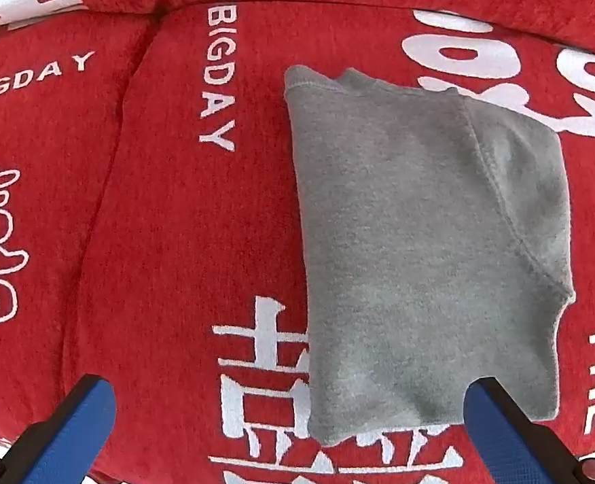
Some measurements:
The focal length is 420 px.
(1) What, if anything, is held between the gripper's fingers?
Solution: The gripper's fingers are open and hold nothing between them.
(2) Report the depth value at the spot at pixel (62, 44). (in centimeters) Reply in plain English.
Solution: Roughly 42.7 centimetres.
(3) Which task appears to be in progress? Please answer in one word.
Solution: Folding
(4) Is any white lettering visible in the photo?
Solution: Yes, it is.
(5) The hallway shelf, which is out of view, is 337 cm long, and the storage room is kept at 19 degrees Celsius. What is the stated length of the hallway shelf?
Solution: The hallway shelf is stated to be 337 cm long.
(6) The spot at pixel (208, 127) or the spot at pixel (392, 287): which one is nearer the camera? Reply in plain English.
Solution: The spot at pixel (392, 287) is closer to the camera.
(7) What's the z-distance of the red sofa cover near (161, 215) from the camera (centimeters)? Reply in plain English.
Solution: The depth is 36.2 centimetres.
